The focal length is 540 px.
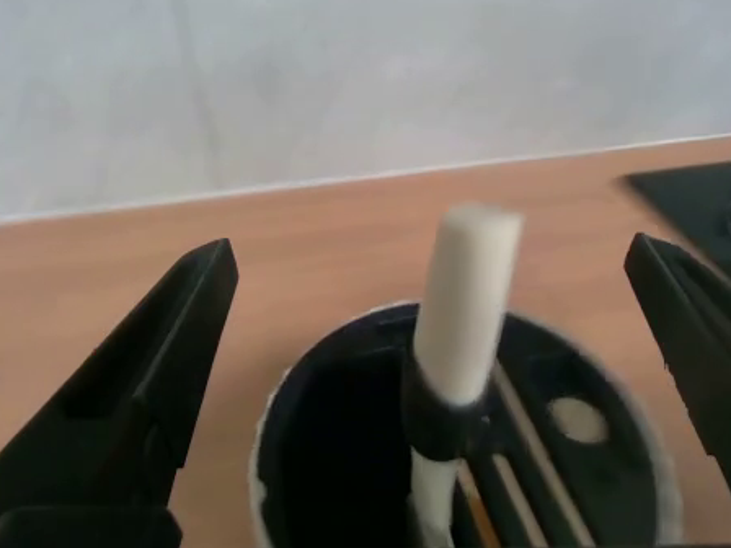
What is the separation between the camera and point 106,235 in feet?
1.934

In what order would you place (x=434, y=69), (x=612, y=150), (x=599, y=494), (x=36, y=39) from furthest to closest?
(x=612, y=150), (x=434, y=69), (x=36, y=39), (x=599, y=494)

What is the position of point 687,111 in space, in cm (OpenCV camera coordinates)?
(49.2, -24.9, 77.0)

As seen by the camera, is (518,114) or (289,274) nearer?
(289,274)

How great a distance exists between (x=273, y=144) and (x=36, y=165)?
10.71 inches

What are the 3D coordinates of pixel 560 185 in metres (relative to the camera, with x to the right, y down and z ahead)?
(0.268, -0.123, 0.709)

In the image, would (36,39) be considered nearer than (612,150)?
Yes

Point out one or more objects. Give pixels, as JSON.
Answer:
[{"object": "cream-handled utensil", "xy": [465, 287]}]

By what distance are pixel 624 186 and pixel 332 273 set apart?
0.440m

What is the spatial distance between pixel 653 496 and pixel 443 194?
0.531 metres

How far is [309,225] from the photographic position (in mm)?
612

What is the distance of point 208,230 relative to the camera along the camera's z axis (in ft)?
1.979

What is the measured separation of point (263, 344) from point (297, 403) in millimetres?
286

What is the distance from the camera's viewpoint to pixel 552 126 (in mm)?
737

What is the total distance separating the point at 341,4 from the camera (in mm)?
575

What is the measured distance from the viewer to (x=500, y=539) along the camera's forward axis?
0.526 feet

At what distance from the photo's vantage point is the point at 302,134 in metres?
0.668

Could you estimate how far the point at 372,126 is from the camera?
67.9 cm
